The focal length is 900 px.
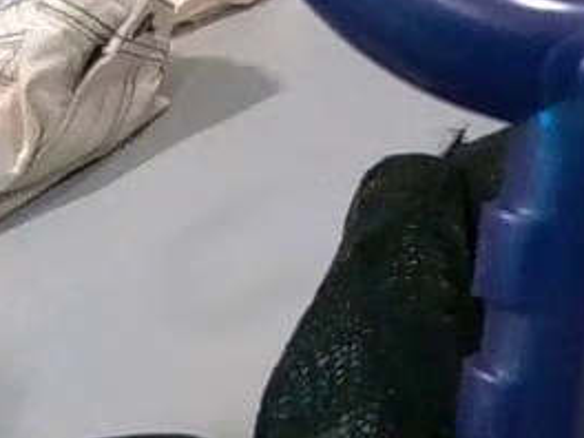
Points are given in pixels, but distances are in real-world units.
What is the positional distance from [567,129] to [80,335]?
326mm

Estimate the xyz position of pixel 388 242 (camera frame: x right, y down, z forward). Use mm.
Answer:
(8, 2, 74)

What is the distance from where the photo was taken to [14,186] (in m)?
0.459

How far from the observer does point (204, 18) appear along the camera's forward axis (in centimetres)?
65.6

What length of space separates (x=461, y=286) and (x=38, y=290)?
1.169 ft

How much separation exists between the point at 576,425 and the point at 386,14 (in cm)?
2.8

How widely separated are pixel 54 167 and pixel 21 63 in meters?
0.057

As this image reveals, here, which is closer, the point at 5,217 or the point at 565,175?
the point at 565,175

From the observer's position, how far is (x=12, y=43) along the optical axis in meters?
0.586

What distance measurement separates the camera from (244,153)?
0.446m

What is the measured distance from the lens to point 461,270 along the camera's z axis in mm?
71

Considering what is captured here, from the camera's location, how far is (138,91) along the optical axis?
19.38 inches

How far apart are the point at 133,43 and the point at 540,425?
0.438 metres

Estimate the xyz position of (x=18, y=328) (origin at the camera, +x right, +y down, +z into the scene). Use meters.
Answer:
(-0.110, 0.043, 0.384)

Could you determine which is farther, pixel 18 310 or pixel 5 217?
pixel 5 217

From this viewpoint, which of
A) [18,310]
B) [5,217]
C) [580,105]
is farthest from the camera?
[5,217]

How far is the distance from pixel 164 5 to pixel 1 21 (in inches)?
6.82

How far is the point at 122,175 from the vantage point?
0.474 metres

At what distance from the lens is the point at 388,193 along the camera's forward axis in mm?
82

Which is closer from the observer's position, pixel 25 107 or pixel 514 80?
pixel 514 80

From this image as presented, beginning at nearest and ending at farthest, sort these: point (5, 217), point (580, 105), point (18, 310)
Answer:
point (580, 105), point (18, 310), point (5, 217)

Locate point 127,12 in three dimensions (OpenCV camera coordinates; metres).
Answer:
(-0.084, -0.105, 0.453)

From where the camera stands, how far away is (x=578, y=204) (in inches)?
2.11
